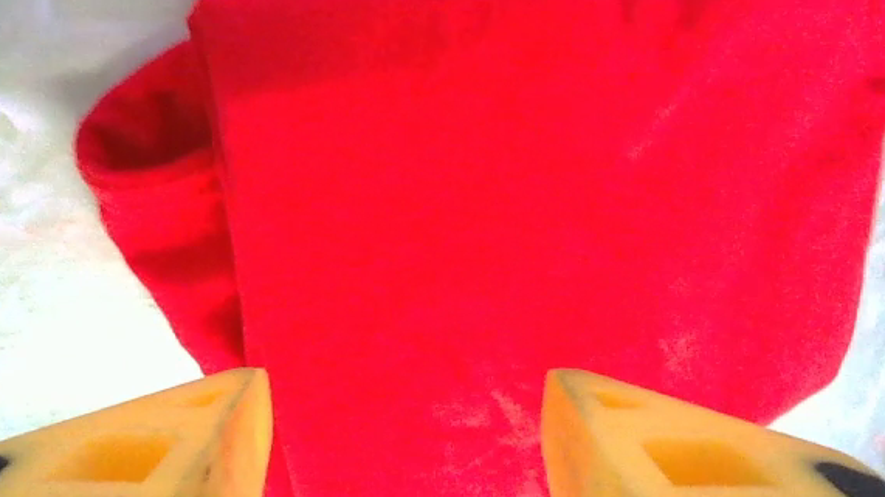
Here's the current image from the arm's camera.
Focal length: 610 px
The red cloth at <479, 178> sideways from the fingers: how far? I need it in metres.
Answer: right 0.018 m
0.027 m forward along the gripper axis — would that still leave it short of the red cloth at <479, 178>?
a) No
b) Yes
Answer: b)
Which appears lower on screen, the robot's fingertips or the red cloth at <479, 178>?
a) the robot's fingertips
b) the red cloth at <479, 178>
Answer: a)
